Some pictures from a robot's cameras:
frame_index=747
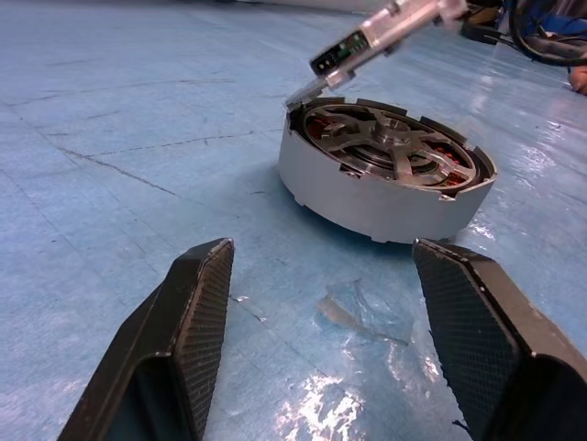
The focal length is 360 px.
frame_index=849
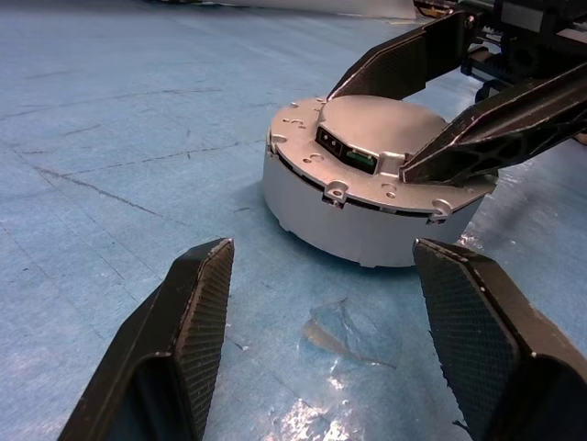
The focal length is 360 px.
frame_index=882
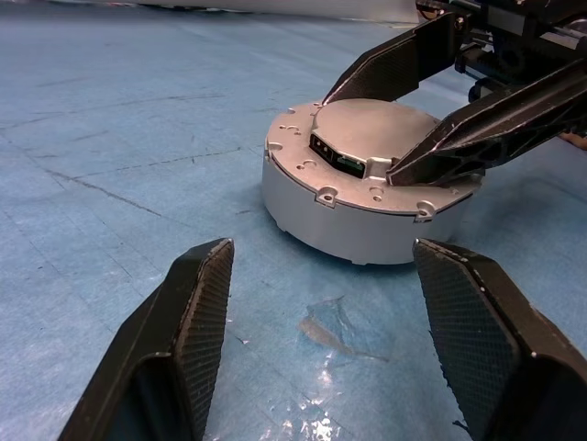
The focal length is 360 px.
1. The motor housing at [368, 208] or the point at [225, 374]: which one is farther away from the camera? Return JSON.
{"estimate": "motor housing at [368, 208]"}
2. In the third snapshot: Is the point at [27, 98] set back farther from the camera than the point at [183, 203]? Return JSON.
{"estimate": true}
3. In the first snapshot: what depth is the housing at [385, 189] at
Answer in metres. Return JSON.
{"estimate_m": 0.123}
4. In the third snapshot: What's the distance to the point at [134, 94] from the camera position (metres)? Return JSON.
{"estimate_m": 0.257}
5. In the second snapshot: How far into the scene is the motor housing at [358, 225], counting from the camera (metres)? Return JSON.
{"estimate_m": 0.124}
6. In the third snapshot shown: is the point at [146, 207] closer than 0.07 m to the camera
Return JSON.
{"estimate": false}
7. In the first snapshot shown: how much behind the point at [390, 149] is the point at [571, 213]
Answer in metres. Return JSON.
{"estimate_m": 0.061}
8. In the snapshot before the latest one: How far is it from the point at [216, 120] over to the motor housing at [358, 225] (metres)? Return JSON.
{"estimate_m": 0.144}
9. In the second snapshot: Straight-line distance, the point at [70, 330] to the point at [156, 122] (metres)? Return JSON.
{"estimate_m": 0.146}
